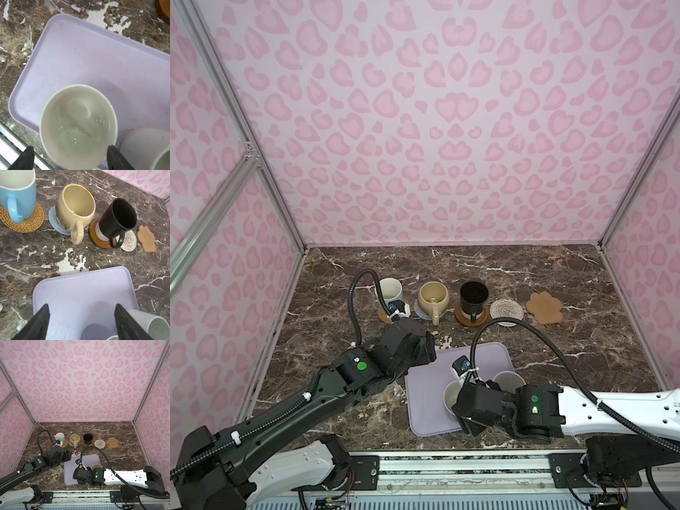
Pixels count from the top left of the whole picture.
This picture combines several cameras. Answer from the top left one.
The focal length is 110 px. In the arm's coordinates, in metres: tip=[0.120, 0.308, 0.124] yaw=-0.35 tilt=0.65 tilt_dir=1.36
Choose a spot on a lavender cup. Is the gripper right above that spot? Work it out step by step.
Lavender cup: at (77, 126)
Spot straight below the gripper: (75, 129)
Error right in the image ≈ 0.005 m
Error up in the image ≈ 0.005 m
Image right, in the arm's axes = (cos(yaw), sin(yaw)) = (cos(-0.35), sin(-0.35)) = (0.939, -0.343)
Image up, in the arm's axes = (-sin(yaw), cos(yaw)) = (0.343, 0.939)
Move = error right × image right + error up × image up = 0.005 × (0.939, -0.343) + 0.005 × (0.343, 0.939) = (0.006, 0.003) m
New position = tip + move = (0.120, 0.308) + (0.006, 0.003) = (0.126, 0.311) m
Length of the move = √(0.006² + 0.003²) = 0.007 m
Lined up (within 0.02 m)? 0.007 < 0.02, so yes
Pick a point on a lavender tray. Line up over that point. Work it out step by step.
Lavender tray: at (119, 65)
Spot straight below the gripper: (75, 129)
Error right in the image ≈ 0.086 m
Error up in the image ≈ 0.110 m
Image right, in the arm's axes = (cos(yaw), sin(yaw)) = (cos(-0.35), sin(-0.35)) = (0.939, -0.343)
Image up, in the arm's axes = (-sin(yaw), cos(yaw)) = (0.343, 0.939)
Move = error right × image right + error up × image up = 0.086 × (0.939, -0.343) + 0.110 × (0.343, 0.939) = (0.118, 0.074) m
New position = tip + move = (0.120, 0.308) + (0.118, 0.074) = (0.238, 0.382) m
Length of the move = √(0.118² + 0.074²) = 0.139 m
Lined up already (within 0.02 m)? 0.139 ≥ 0.02, so no
